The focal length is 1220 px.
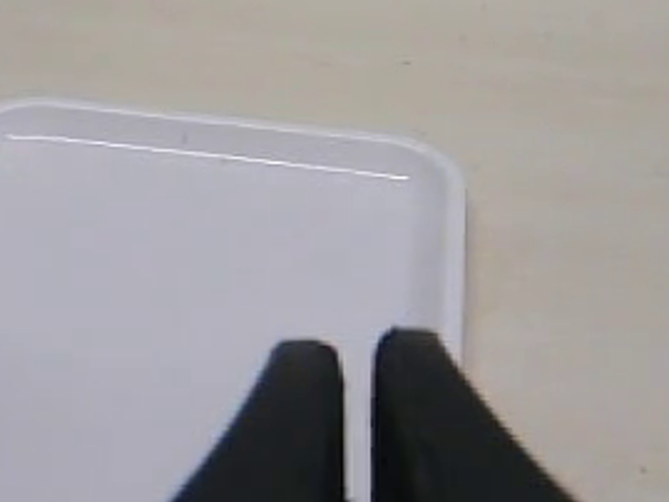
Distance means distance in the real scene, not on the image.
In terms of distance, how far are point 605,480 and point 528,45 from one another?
26.9cm

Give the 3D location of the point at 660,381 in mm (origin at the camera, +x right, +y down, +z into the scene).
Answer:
(108, 43, 415)

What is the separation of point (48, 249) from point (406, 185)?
0.141 m

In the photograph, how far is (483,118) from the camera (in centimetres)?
53.7

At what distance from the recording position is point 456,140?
52.1 cm

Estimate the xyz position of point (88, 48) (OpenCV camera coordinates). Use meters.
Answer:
(-0.115, -0.095, 0.564)

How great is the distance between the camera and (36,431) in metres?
0.380

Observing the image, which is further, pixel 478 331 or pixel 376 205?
pixel 376 205

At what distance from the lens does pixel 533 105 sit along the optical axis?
547 millimetres

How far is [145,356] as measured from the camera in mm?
407

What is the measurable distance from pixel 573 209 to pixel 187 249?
153 mm

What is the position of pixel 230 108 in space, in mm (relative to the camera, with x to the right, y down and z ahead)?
(-46, -62, 531)

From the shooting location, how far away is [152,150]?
19.60 inches

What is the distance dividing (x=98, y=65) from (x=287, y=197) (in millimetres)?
132

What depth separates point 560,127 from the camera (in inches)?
21.00

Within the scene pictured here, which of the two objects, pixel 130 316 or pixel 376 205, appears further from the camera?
pixel 376 205

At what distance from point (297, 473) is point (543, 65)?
1.664 feet

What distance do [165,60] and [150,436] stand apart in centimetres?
23.1

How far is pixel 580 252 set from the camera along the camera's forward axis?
1.529 ft

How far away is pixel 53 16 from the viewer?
588 mm
